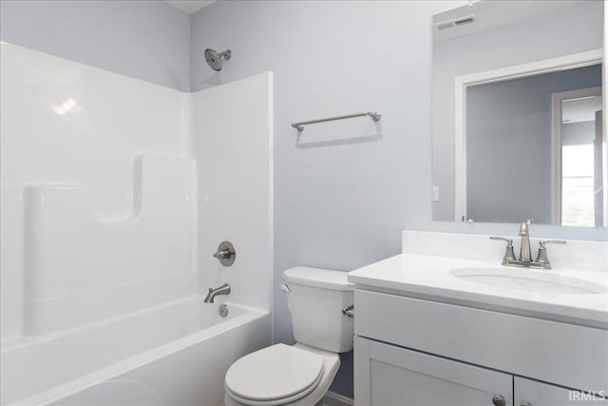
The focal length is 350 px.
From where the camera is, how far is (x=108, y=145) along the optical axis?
2021 mm

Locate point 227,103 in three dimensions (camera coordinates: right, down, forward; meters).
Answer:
(-0.50, -0.65, 2.27)

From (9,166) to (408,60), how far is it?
193 centimetres

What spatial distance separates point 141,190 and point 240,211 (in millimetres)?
621

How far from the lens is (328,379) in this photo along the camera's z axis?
4.74ft

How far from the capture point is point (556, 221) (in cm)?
129

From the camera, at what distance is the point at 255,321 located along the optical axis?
1.95 metres

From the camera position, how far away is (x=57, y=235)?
5.76 feet

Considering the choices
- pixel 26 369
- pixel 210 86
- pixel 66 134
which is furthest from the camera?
pixel 210 86

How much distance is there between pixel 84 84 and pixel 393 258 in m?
1.88

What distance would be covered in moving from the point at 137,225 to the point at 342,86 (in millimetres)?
1462

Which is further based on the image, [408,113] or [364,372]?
[408,113]

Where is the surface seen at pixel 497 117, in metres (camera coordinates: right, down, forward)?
(0.79, -0.35, 1.41)

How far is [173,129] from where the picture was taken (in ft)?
7.86

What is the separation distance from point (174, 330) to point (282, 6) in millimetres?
2092

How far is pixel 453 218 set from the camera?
58.8 inches

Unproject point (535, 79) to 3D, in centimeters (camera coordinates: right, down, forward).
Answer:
(90, -48, 134)

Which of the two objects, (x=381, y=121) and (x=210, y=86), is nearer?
(x=381, y=121)

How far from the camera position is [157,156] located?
7.30 feet

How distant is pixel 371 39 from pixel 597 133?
1.02 m

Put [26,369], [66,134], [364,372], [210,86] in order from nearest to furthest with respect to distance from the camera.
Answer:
[364,372]
[26,369]
[66,134]
[210,86]

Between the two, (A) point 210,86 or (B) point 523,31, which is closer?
(B) point 523,31

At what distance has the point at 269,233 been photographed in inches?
81.7
